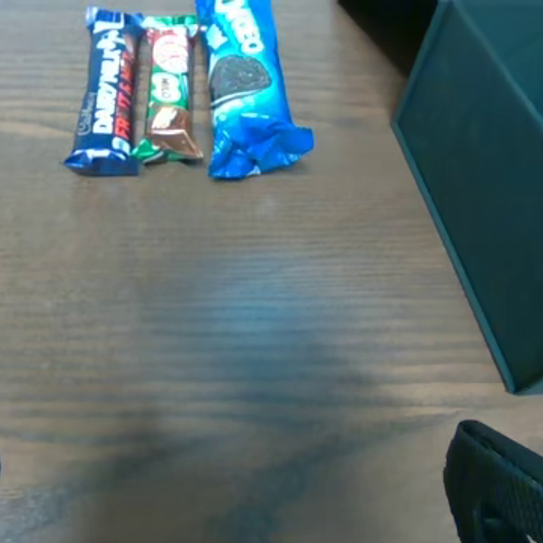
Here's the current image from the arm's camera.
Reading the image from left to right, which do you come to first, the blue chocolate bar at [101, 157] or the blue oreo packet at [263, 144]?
The blue chocolate bar
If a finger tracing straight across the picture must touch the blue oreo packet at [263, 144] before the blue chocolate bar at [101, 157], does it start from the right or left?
Right
